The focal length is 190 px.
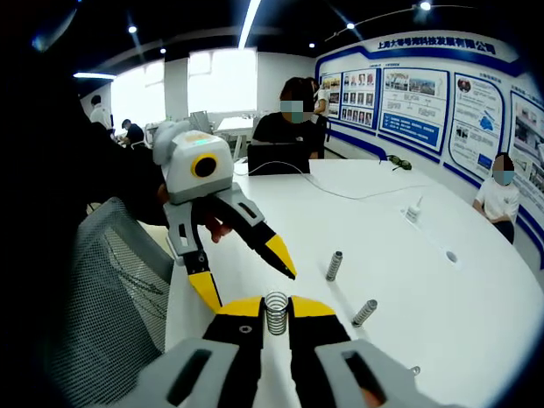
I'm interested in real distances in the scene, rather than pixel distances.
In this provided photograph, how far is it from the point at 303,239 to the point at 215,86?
467.3cm

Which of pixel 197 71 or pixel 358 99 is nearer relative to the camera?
pixel 358 99

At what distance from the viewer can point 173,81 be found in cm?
331.5

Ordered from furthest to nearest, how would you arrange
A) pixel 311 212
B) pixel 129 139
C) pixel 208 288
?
pixel 129 139
pixel 311 212
pixel 208 288

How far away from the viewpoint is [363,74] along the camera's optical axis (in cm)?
233.4

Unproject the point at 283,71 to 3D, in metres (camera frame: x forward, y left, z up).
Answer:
(3.841, -0.264, 3.417)

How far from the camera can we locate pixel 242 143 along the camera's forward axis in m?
2.25

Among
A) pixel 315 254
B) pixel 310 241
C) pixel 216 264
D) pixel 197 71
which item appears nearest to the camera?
pixel 216 264

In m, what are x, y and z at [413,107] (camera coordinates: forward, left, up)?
(1.597, -1.805, 1.275)

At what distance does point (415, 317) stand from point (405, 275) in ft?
0.30

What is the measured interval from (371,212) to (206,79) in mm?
4737

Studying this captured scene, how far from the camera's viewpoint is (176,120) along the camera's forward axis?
3.84m

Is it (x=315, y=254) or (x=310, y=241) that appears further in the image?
(x=310, y=241)

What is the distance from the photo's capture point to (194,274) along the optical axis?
15.3cm

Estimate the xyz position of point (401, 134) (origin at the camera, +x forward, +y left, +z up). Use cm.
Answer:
(195.5, -177.7, 98.5)

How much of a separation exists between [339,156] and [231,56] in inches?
140.78

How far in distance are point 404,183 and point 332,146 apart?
3557 mm

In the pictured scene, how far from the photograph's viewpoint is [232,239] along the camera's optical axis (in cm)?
35.8

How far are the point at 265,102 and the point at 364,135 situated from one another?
2662mm

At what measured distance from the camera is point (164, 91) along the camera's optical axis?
336.7 centimetres

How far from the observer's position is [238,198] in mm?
213

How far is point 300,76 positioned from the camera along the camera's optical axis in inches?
156.69

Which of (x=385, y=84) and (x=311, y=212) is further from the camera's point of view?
(x=385, y=84)
